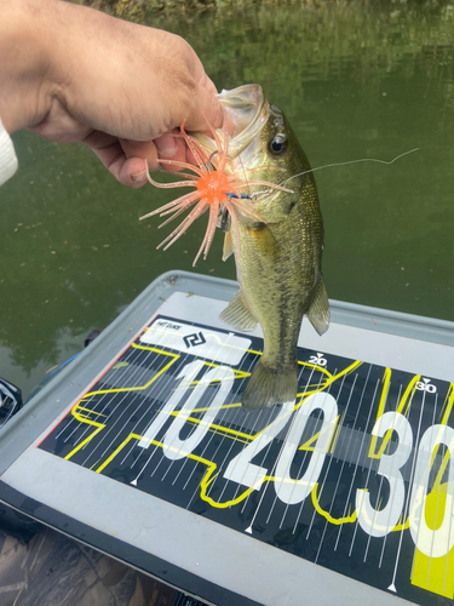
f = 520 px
gripper opening for the orange fishing lure	9.3 centimetres.
the orange fishing lure depth from viewpoint	33.8 centimetres.
